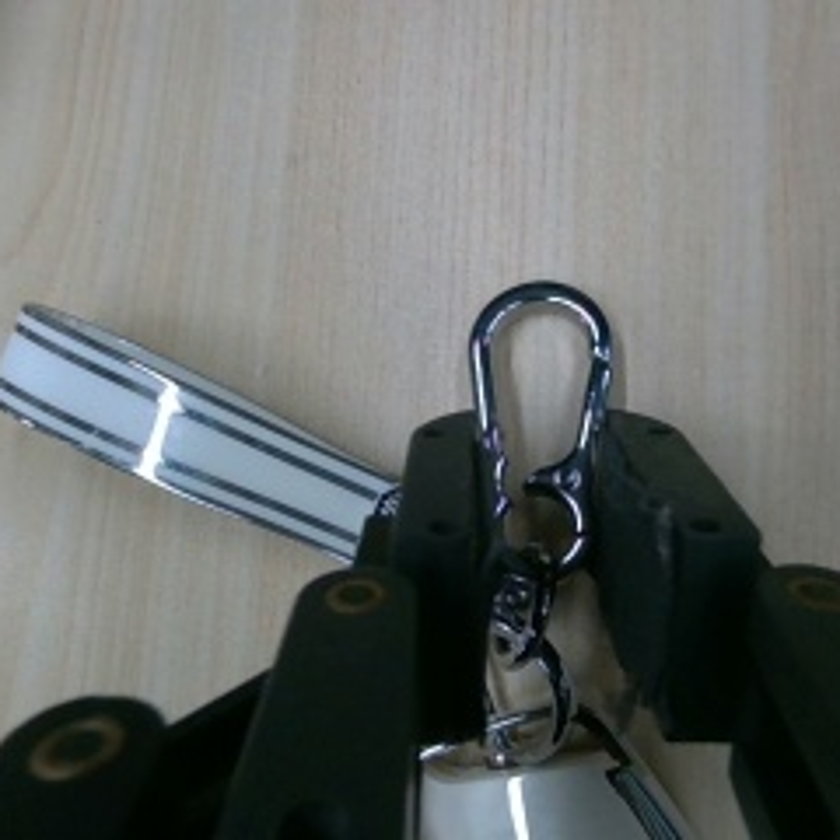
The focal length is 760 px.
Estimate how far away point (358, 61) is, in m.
0.135
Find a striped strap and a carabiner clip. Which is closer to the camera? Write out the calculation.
Striped strap: at (85, 386), depth ≈ 11.9 cm
Carabiner clip: at (558, 481), depth ≈ 9.8 cm
Comparison: 9.8 < 11.9
Answer: carabiner clip
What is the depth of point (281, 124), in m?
0.138
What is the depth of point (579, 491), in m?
0.097
